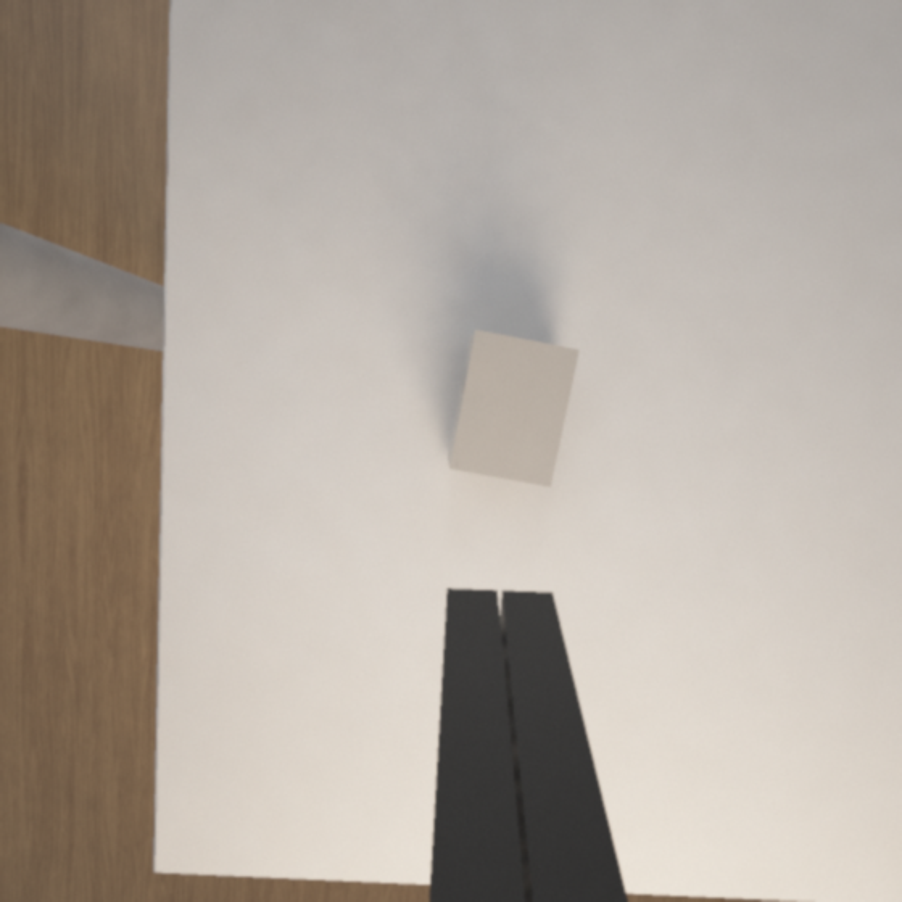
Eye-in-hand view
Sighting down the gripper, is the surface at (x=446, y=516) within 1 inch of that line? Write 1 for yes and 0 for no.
0
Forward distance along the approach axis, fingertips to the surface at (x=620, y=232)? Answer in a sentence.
Along the tool axis, the surface at (x=620, y=232) sits beyond the tool tip by 6.3 inches.
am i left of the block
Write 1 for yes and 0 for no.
1
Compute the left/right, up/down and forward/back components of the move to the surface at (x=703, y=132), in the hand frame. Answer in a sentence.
The arm brings its fingertips to the surface at (x=703, y=132) by translating the gripper 3.8 inches to the right, 5.0 inches up and 6.8 inches forward.
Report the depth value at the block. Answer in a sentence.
The distance from the camera to the block comes out to 8.0 inches.
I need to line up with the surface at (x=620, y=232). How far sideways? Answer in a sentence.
The horizontal offset in the image from the tool tip to the surface at (x=620, y=232) is 2.4 inches to the right.
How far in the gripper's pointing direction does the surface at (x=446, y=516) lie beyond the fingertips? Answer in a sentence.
Measured along the approach axis, the fingertips are short of the surface at (x=446, y=516) by 4.7 inches.
